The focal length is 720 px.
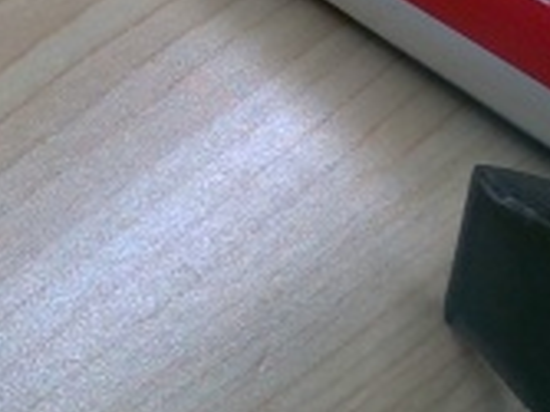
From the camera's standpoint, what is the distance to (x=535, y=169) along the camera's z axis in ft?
0.412

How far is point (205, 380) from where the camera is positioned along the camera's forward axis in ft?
0.324

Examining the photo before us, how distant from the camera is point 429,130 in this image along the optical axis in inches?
4.90

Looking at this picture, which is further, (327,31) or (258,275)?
(327,31)

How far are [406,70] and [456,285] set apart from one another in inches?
1.63

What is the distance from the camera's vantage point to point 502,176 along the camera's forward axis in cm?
9.2

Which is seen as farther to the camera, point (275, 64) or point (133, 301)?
point (275, 64)

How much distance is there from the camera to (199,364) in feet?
0.327

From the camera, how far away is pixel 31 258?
10.0 cm

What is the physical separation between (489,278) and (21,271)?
6.1 cm

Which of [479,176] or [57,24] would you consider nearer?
[479,176]

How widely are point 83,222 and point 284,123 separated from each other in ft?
0.121

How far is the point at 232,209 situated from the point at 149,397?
31 mm

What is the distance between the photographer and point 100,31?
4.70 inches

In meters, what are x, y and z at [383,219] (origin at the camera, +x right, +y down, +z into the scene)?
(0.016, 0.002, 0.116)

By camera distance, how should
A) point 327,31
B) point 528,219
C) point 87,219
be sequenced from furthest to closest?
1. point 327,31
2. point 87,219
3. point 528,219

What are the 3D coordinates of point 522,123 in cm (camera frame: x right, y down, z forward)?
(3.6, -1.2, 11.8)

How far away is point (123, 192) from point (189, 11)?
0.122ft

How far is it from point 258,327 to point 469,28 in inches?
2.06

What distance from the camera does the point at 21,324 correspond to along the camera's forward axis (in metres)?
0.096

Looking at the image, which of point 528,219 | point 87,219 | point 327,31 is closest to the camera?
point 528,219

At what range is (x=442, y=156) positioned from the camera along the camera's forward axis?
123 millimetres

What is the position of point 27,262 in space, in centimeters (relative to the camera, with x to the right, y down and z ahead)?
(-3.6, 0.8, 10.0)
